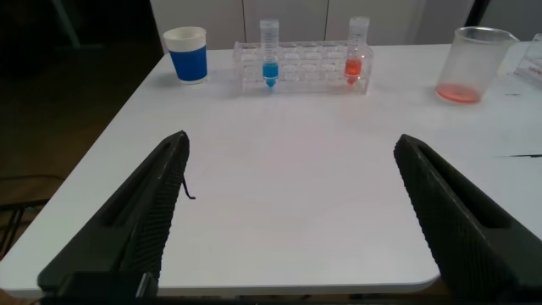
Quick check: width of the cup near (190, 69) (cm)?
6.2 cm
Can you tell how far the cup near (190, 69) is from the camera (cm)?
51.8 cm
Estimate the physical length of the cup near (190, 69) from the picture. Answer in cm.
10.6 cm
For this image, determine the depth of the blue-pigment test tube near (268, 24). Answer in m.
0.444 m
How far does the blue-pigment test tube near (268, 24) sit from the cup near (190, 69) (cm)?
17.1 cm
